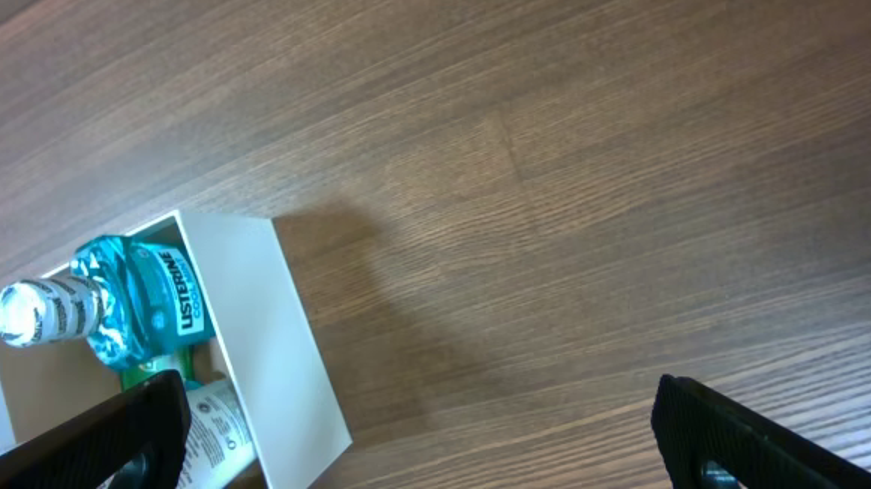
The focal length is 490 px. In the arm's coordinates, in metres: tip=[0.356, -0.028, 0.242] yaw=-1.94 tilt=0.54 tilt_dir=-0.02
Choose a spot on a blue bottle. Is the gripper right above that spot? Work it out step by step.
Blue bottle: pixel (126, 302)
Spot straight below the gripper: (507, 294)
Gap right in the picture ≈ -0.196 m
Gap up in the picture ≈ 0.000 m
Picture right, in the arm's axes = (cos(yaw), sin(yaw)) = (cos(-1.94), sin(-1.94)) = (-0.361, -0.933)
Picture up, in the arm's axes = (-sin(yaw), cos(yaw)) = (0.933, -0.361)
Move = gap right · picture right + gap up · picture up = -0.196 · (-0.361, -0.933) + 0.000 · (0.933, -0.361) = (0.071, 0.183) m
New position = tip + move = (0.356, -0.028) + (0.071, 0.183) = (0.427, 0.155) m
Distance to move = √(0.071² + 0.183²) = 0.196 m
Lined up (within 0.02 m)? 0.196 ≥ 0.02, so no
